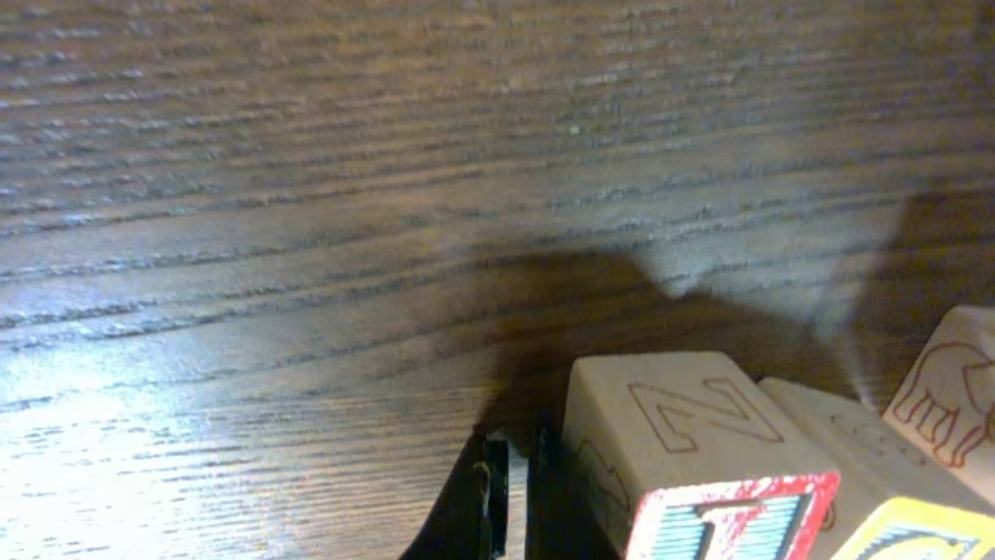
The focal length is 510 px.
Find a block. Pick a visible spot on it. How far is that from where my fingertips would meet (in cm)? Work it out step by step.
Where the fingertips would meet: at (493, 460), depth ≈ 9.5 cm
Block: at (712, 483), depth ≈ 6.7 cm
Ahead = object depth − fingertip depth = 6.7 − 9.5 = -2.8 cm
Right of the fingertips ≈ 2.9 cm
Down from the fingertips ≈ -0.7 cm
Total distance = √(ahead² + right² + down²) = √((-2.8)² + 2.9² + (-0.7)²) = 4.1 cm
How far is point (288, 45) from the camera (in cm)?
6.4
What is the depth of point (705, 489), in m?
0.067
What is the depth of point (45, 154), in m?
0.065
